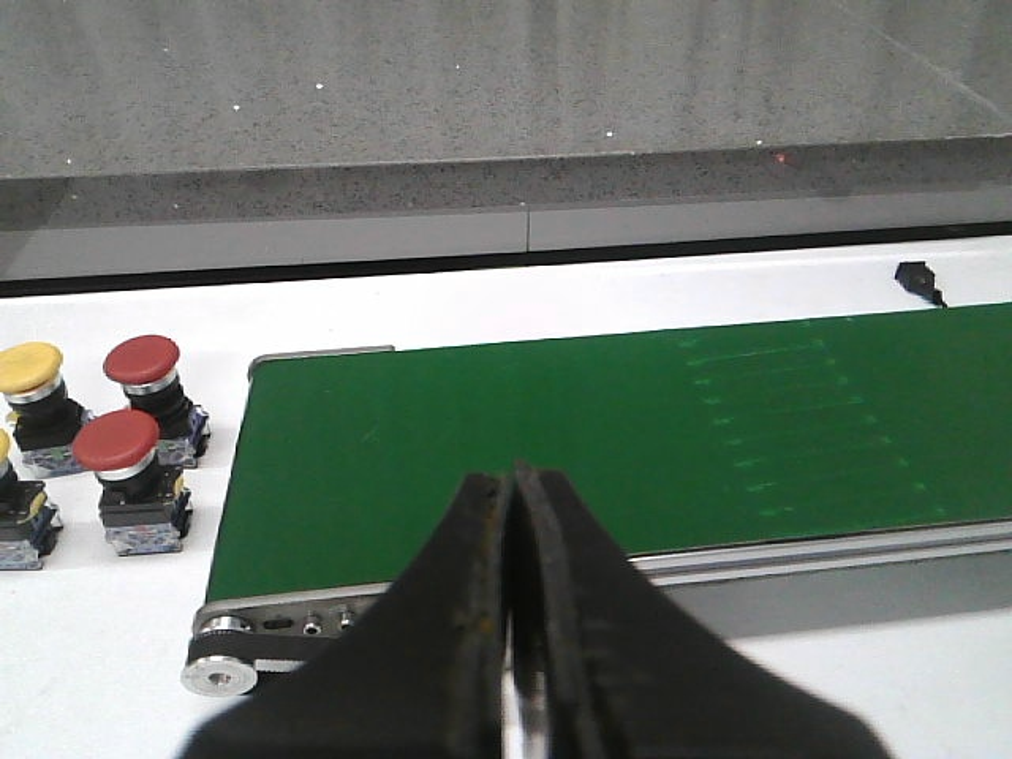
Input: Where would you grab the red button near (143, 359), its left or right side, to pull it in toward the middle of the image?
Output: right
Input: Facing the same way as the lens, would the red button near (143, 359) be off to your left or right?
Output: left
